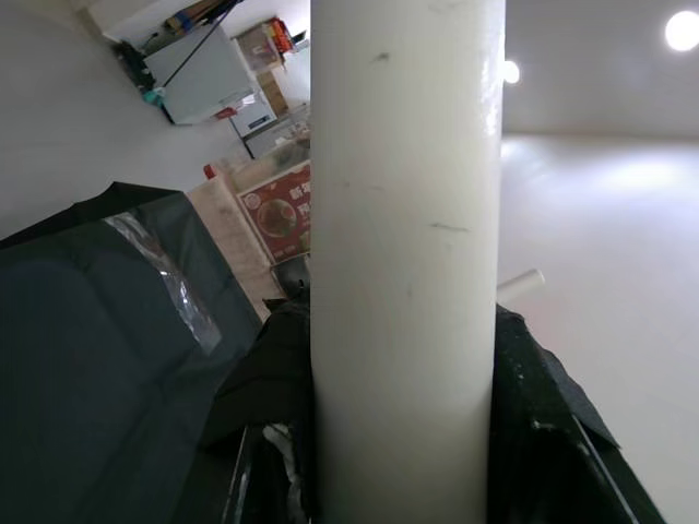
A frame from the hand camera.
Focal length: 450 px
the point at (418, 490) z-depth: 6.1 cm.
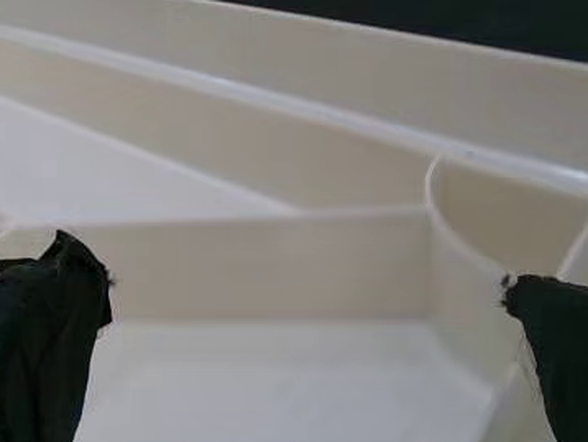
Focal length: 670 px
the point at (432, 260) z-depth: 15.5 cm.
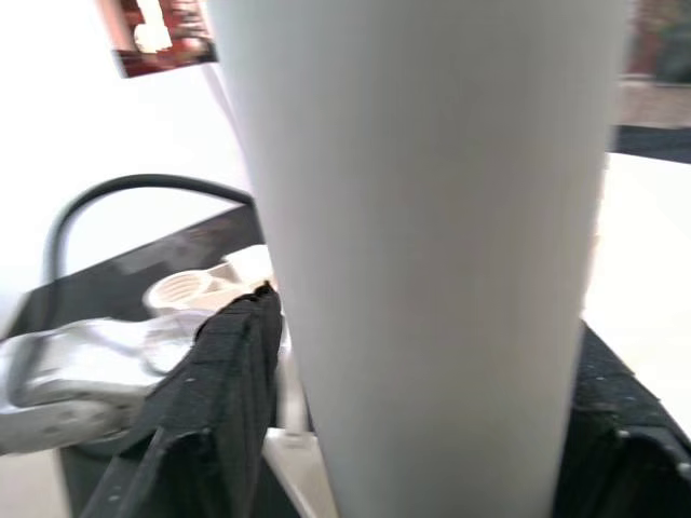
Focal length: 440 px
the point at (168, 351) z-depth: 22.0 cm.
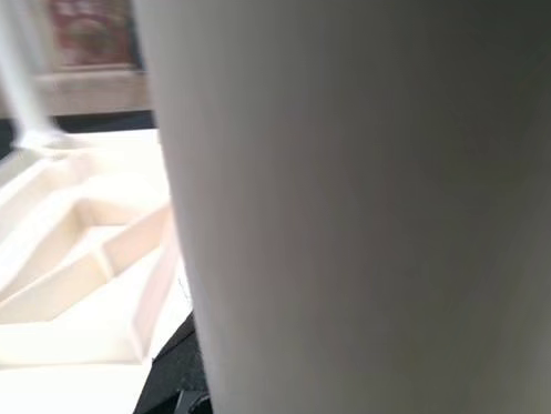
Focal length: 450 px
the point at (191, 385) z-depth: 6.6 cm.
